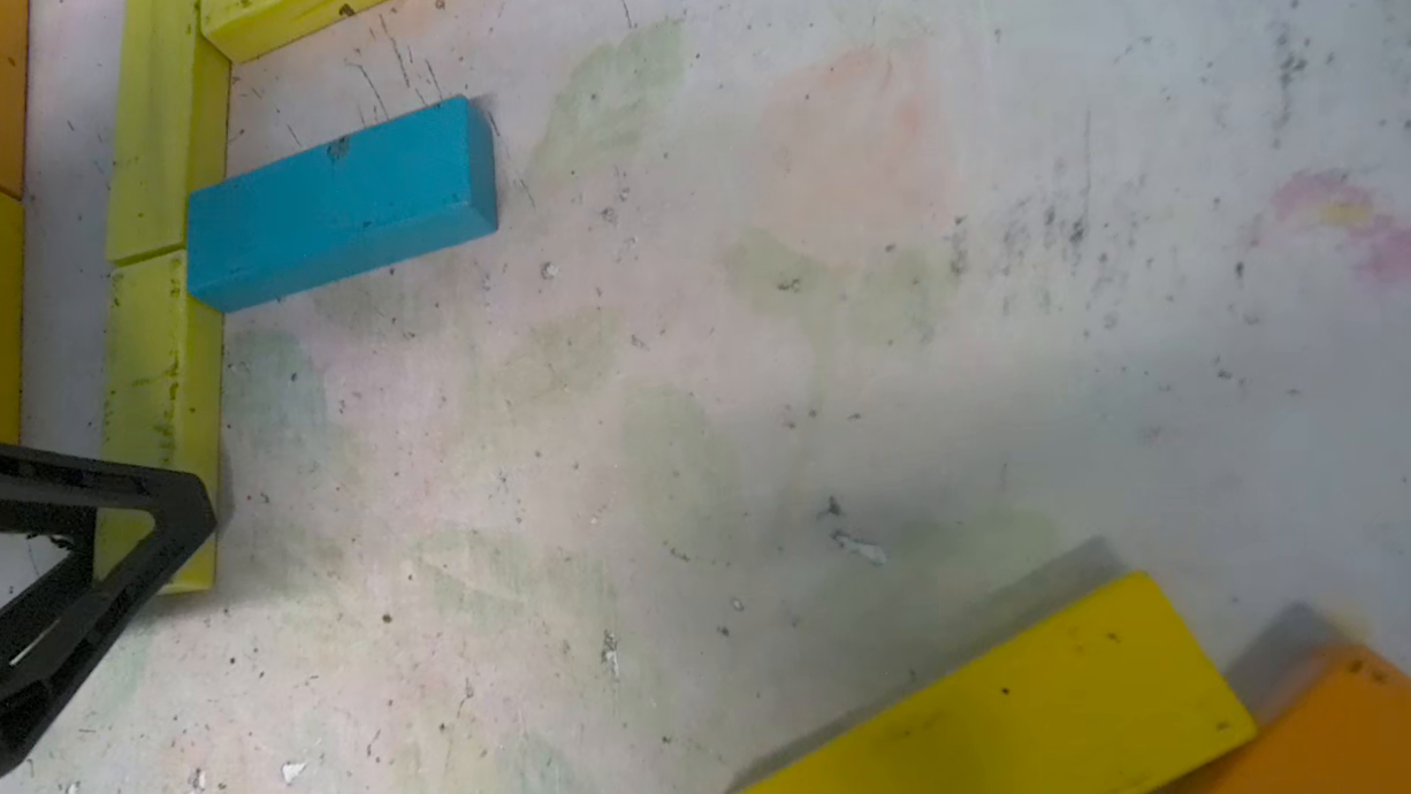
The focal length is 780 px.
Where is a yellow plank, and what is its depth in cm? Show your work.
Pixel: (174, 77)
Edges: (117, 104), (225, 113)
Size in pixels = √((225 - 117)² + (113 - 104)²) = 108 px
Actual size ≈ 3.3 cm
Depth = focal length · actual size / size in pixels = 780 · 3.3 / 108 = 23.8 cm
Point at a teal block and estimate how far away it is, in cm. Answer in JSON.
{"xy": [381, 197], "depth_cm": 20.1}
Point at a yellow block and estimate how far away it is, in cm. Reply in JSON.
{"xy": [1064, 724], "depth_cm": 13.6}
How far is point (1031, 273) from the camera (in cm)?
16.2
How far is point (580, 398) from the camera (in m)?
0.19
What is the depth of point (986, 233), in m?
0.17
